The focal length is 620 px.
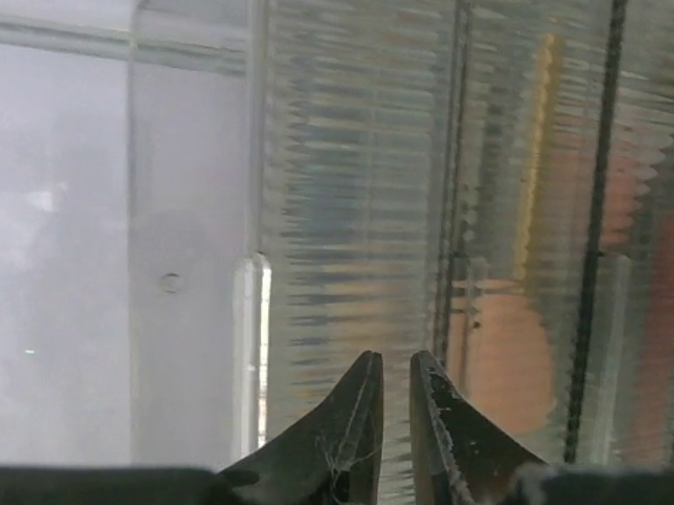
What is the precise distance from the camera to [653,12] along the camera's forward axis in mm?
168

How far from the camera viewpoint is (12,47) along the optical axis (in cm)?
67.9

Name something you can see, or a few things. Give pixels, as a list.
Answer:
- coral disc [508, 345]

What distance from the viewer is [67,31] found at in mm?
685

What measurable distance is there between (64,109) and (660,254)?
664mm

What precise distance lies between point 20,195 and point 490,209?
634mm

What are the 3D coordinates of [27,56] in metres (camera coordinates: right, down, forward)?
(-0.320, -0.204, 0.685)

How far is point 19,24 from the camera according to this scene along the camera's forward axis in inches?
26.34

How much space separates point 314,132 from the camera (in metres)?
0.14

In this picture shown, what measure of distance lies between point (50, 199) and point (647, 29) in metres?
0.65

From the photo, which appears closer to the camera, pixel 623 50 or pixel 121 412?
pixel 623 50

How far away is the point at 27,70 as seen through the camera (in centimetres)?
68.5

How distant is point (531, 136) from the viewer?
0.545 ft

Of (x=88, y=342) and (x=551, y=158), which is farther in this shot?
(x=88, y=342)

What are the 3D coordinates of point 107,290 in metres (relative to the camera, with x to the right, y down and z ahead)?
(-0.253, 0.043, 0.707)

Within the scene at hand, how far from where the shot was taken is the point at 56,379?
2.245 ft

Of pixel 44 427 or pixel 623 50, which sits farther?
pixel 44 427

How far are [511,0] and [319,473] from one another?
5.32 inches
